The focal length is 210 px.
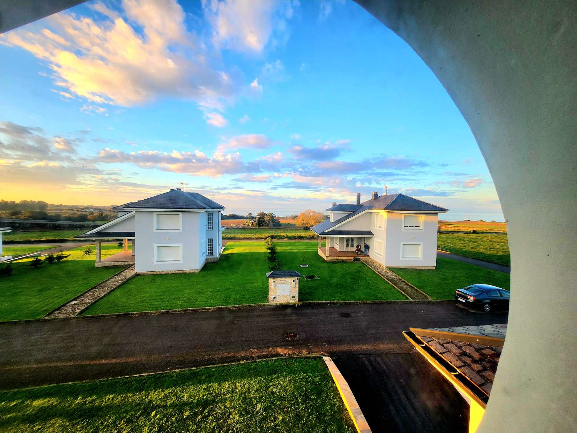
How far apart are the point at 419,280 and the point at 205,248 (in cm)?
1723

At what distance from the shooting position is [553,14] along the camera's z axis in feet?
4.03

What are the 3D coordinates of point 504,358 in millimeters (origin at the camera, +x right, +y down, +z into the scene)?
(1908, 1250, 1893)

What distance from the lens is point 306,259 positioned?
21.3 m

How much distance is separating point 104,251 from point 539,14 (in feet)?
103

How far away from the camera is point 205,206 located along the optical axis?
18078 millimetres

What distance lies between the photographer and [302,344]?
26.6 ft

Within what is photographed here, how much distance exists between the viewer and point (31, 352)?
7.54 metres

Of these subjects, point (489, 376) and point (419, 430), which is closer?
point (489, 376)

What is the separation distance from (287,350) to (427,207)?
1695 cm

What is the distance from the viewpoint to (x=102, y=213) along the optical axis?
4559 centimetres

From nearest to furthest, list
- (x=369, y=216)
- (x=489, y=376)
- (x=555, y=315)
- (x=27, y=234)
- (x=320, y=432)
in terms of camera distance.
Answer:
(x=555, y=315), (x=489, y=376), (x=320, y=432), (x=369, y=216), (x=27, y=234)

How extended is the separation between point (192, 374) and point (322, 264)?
1418cm

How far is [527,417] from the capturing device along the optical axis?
1.59 metres

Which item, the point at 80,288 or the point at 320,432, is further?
the point at 80,288

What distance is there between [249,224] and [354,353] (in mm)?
40915

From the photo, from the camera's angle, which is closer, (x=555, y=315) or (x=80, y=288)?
(x=555, y=315)

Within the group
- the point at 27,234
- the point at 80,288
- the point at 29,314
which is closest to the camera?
the point at 29,314

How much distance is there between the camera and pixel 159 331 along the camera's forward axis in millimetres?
8883

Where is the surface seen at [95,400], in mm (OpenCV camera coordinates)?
(-5007, 4763, 5562)

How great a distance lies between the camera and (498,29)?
4.94 ft

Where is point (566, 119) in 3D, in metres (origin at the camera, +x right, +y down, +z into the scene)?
(1.67, -0.58, 1.29)

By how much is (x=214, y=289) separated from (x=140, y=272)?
22.7 ft
